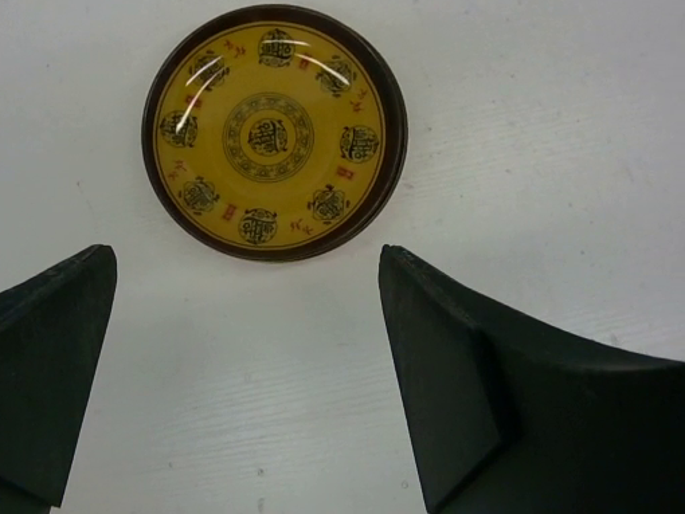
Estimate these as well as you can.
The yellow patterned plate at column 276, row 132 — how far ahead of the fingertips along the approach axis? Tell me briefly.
Roughly 0.144 metres.
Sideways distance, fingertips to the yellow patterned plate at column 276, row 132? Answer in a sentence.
It comes to 0.012 metres to the right.
